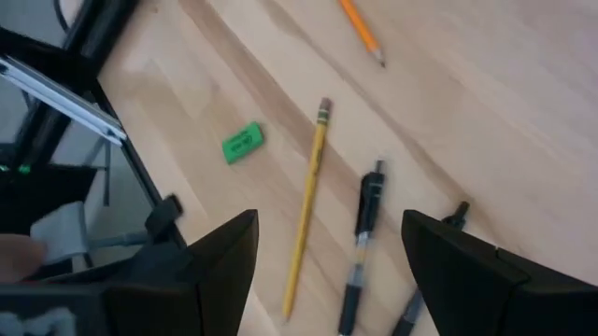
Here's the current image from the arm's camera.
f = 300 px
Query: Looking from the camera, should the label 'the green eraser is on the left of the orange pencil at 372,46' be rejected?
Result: no
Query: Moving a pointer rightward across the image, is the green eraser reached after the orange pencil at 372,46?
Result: no
